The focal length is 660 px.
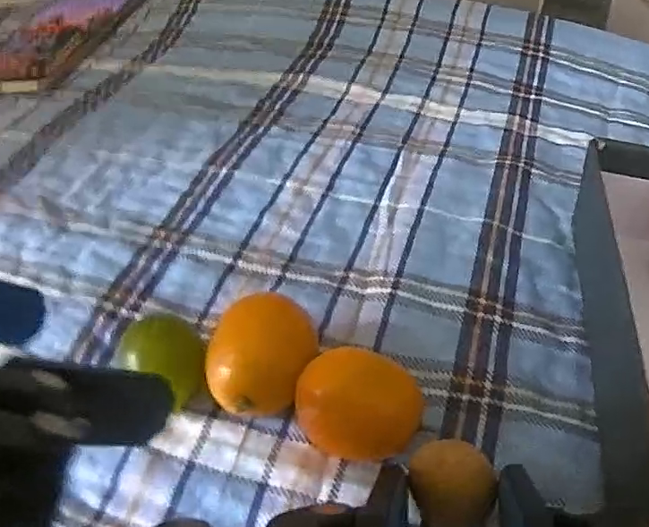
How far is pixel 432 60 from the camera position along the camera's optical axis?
0.374 meters

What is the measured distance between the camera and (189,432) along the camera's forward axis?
7.49 inches

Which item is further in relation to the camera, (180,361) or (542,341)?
(542,341)

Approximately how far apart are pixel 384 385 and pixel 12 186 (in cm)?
21.6

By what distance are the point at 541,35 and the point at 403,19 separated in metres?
0.085

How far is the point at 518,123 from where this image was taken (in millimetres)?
331

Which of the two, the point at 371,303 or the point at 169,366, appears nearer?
the point at 169,366

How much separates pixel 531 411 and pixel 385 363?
5.0 centimetres

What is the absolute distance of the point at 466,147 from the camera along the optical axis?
309 millimetres

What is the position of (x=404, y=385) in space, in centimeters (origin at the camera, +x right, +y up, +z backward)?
(2.1, -3.2, -17.5)

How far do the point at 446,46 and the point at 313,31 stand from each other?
82 mm

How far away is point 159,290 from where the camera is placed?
0.237 meters

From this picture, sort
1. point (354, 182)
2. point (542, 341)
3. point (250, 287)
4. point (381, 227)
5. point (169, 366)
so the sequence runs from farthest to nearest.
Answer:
point (354, 182) → point (381, 227) → point (250, 287) → point (542, 341) → point (169, 366)

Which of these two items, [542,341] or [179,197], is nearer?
[542,341]

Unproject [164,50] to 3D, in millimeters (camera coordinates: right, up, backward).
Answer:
(-104, 134, -399)

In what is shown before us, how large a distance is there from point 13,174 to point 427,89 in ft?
0.725

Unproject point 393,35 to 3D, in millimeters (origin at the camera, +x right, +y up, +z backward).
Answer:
(38, 139, -388)

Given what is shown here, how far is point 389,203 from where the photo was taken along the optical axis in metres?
0.273

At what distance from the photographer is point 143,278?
0.242m

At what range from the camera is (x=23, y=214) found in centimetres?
27.6

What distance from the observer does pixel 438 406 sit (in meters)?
0.194

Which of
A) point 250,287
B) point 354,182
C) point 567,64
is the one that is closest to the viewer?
point 250,287

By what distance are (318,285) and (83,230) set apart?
105 mm
